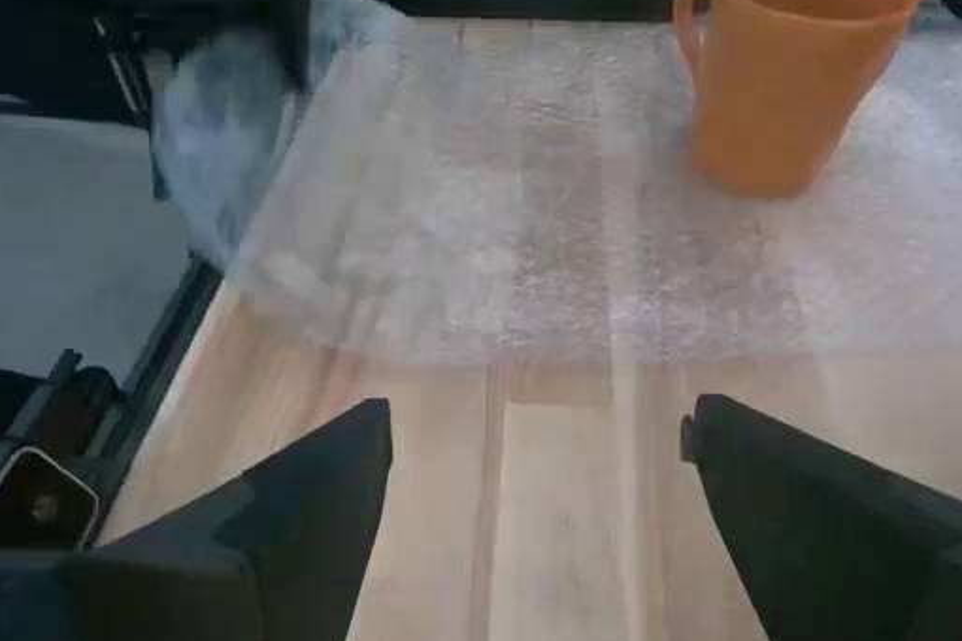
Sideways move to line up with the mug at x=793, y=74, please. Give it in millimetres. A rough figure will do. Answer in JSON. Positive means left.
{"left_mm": -133}
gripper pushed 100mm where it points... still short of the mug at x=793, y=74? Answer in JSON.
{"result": true}
